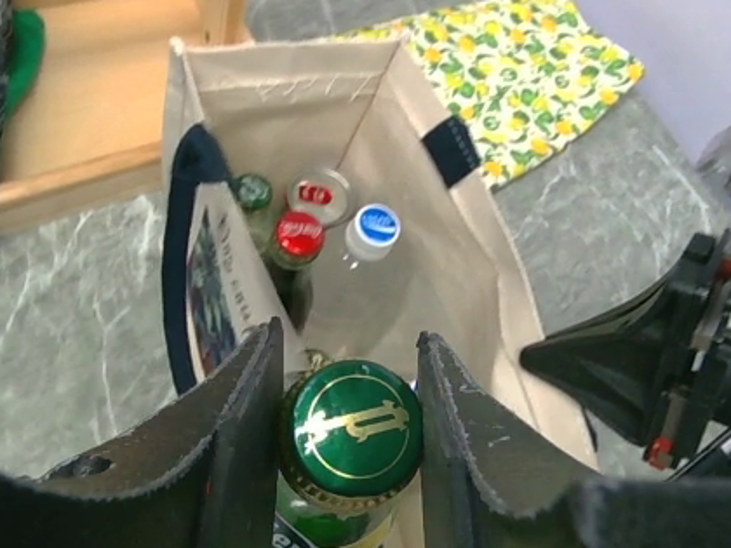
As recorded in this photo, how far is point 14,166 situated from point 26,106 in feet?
0.206

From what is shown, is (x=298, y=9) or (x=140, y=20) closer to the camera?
(x=140, y=20)

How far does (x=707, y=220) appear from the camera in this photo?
81.5 cm

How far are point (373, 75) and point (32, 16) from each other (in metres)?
0.386

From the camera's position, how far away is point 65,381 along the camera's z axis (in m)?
0.534

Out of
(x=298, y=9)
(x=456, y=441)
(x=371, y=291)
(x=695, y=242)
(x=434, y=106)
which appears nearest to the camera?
(x=456, y=441)

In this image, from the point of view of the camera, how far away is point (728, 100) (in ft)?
2.681

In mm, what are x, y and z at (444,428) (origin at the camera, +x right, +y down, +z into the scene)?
(11, 21, 93)

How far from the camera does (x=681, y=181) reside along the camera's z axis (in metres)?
0.828

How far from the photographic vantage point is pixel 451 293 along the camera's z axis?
452mm

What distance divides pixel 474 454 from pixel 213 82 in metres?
0.359

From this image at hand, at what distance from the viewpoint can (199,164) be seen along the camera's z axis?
352 millimetres

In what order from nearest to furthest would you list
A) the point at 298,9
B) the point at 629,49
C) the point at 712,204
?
the point at 298,9 < the point at 712,204 < the point at 629,49

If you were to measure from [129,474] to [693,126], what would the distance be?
940mm

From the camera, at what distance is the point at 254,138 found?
0.466 metres

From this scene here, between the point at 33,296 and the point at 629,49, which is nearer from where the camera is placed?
the point at 33,296

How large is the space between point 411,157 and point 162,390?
0.914ft

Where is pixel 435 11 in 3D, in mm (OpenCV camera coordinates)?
(86, -322, 824)

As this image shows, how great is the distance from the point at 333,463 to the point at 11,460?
1.528 ft

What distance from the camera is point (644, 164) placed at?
822mm

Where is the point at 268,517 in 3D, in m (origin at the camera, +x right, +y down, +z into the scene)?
(-0.014, 0.036, 0.101)

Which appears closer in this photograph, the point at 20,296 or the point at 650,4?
the point at 20,296

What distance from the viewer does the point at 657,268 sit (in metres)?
0.757
